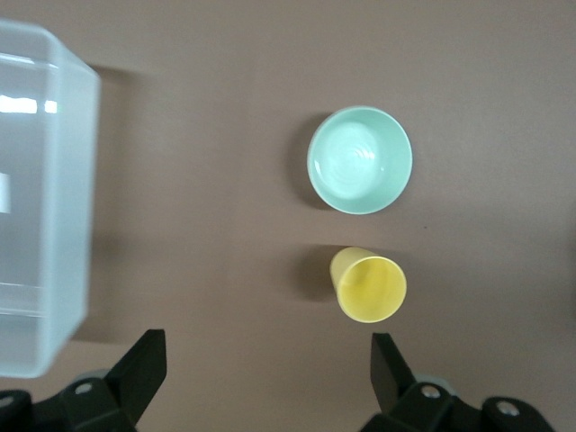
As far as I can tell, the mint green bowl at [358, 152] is 17 inches from the camera.
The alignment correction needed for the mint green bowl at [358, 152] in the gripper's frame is 4 inches right and 5 inches up.
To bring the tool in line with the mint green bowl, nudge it right.
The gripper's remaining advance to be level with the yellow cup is 11 inches.
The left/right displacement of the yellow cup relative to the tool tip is 4 inches right.
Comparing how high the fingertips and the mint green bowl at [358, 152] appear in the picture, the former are lower.
